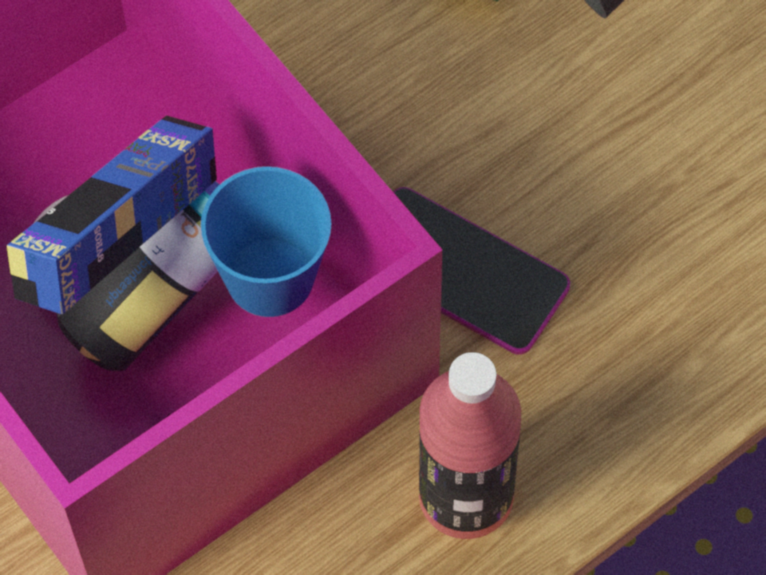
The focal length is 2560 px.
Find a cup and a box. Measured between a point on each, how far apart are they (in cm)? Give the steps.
Cup: at (266, 238), depth ≈ 182.5 cm
Box: at (112, 214), depth ≈ 169.5 cm
Gap across the image ≈ 9.7 cm
Depth gap = 182.5 - 169.5 = 13.0 cm
Total distance = √(gap across the image² + depth gap²) = √(9.7² + 13.0²) = 16.2 cm
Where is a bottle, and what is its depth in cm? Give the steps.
Location: (468, 449)
Edges: (419, 444), (518, 447)
Size in the image = √((518 - 419)² + (447 - 444)²) = 99 px
Actual size ≈ 6.7 cm
Depth = focal length · actual size / size in the image = 2560 · 6.7 / 99 = 173.3 cm
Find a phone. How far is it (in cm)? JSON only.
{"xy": [489, 278], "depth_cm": 191.6}
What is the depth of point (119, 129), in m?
1.98
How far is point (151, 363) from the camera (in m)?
1.89
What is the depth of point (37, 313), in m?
1.91
